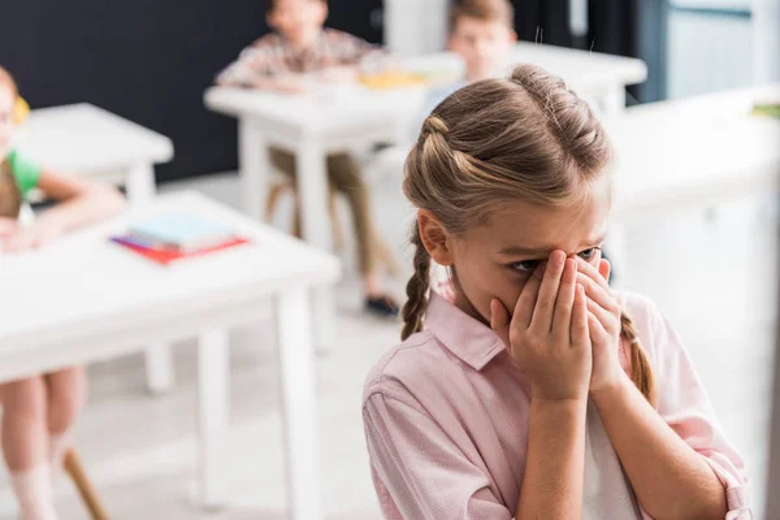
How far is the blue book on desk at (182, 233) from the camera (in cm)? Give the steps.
Edge pixels: (127, 228), (237, 236)
Actual size ≈ 21.0 cm
Size in the image = √((237 - 127)² + (236 - 228)²) = 110 px
Focal length ≈ 1090 px
Distance = focal length · actual size / size in the image = 1090 · 21.0 / 110 = 208.1 cm
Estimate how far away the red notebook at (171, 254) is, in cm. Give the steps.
Edge pixels: (112, 242), (249, 242)
Actual size ≈ 25.5 cm
Size in the image = 249 - 112 = 137 px
Distance = focal length · actual size / size in the image = 1090 · 25.5 / 137 = 202.9 cm
